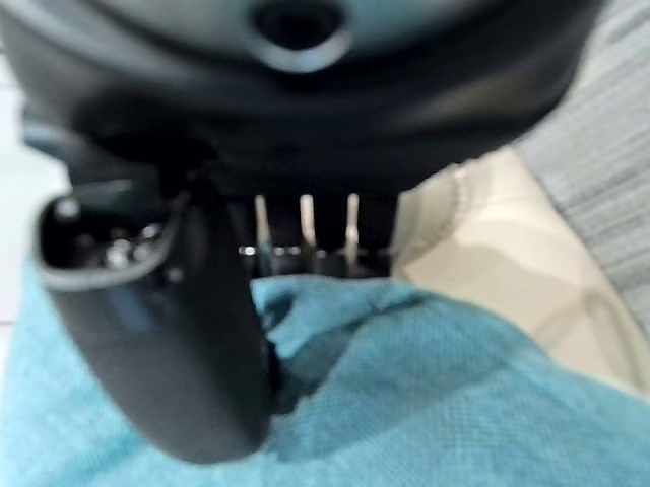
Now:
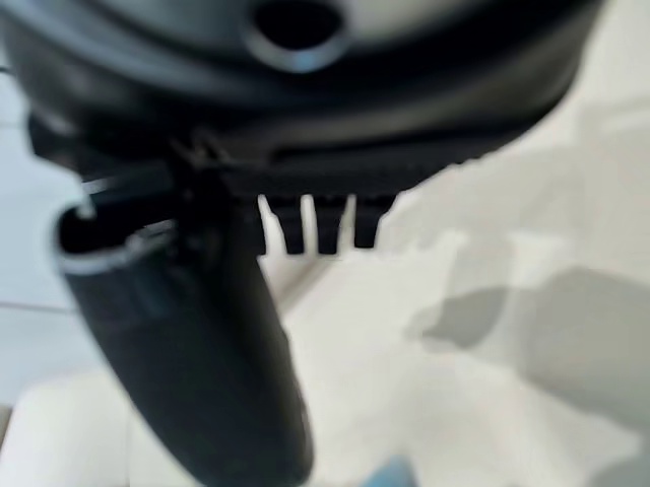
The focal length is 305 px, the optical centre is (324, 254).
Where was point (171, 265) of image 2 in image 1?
on the gripper
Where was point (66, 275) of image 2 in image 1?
on the gripper
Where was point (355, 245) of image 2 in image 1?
on the gripper
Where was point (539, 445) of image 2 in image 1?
out of view
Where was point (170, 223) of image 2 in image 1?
on the gripper
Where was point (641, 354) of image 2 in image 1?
out of view
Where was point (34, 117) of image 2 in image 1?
on the gripper
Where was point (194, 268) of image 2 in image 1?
on the gripper
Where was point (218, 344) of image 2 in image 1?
on the gripper
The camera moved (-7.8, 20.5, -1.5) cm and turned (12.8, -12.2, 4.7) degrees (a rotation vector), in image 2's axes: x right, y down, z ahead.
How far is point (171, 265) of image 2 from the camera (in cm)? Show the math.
Match in image 1: it moves with the camera, so can't triangulate
Estimated depth ~ 6.1 cm
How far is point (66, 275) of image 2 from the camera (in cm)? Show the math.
Match in image 1: it moves with the camera, so can't triangulate
Estimated depth ~ 5.6 cm
